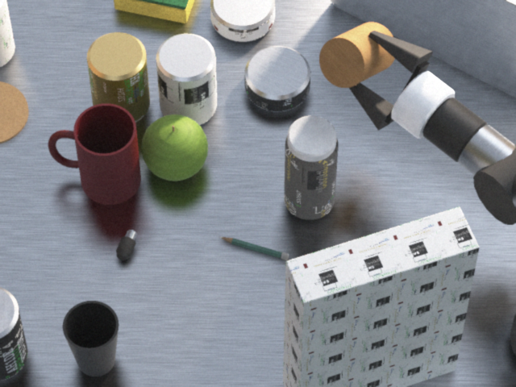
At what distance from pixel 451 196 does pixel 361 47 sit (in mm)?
266

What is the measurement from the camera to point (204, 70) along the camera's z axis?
7.826ft

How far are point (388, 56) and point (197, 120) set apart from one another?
289 millimetres

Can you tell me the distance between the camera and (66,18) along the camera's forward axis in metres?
2.564

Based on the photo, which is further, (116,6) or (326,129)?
(116,6)

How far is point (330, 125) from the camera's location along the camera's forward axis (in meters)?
2.295

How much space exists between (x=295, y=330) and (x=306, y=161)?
0.267m

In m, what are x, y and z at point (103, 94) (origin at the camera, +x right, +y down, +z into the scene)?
(-0.194, -0.124, 2.416)

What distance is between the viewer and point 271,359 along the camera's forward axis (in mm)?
2299

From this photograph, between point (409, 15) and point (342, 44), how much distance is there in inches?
9.52

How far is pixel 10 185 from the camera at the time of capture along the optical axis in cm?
242.7

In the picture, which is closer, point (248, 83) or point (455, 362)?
point (455, 362)

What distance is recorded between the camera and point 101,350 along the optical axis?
7.271 feet

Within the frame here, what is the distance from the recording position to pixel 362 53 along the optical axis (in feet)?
7.396

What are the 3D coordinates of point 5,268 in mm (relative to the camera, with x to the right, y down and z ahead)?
(-311, 92, 2365)

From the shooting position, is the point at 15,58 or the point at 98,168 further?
the point at 15,58

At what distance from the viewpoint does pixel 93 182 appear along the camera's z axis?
7.791 ft
